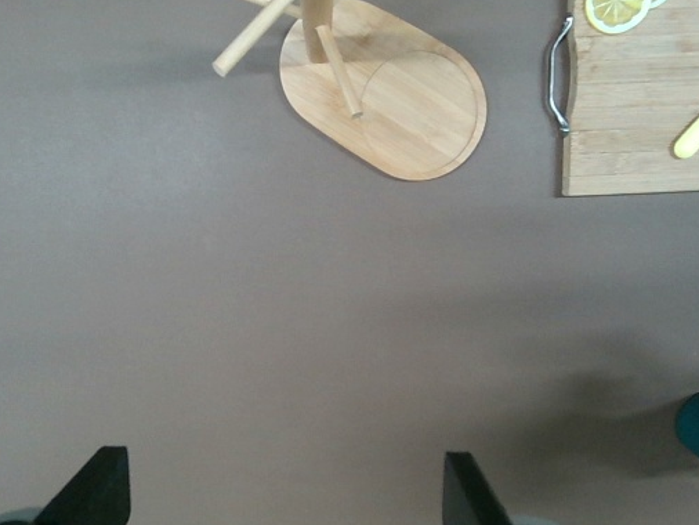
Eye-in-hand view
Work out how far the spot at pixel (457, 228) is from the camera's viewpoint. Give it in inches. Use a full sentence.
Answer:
The spot at pixel (457, 228) sits 22.8 inches from the camera.
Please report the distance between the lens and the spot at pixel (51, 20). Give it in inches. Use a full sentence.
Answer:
The spot at pixel (51, 20) is at a depth of 20.7 inches.
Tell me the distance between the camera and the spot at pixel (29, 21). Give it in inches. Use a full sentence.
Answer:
Along the camera's viewing axis, the spot at pixel (29, 21) is 20.7 inches out.
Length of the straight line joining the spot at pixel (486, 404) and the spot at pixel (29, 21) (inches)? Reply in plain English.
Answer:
Straight-line distance, the spot at pixel (486, 404) to the spot at pixel (29, 21): 24.8 inches.
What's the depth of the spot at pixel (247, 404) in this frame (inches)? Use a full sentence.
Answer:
The image puts the spot at pixel (247, 404) at a depth of 23.4 inches.
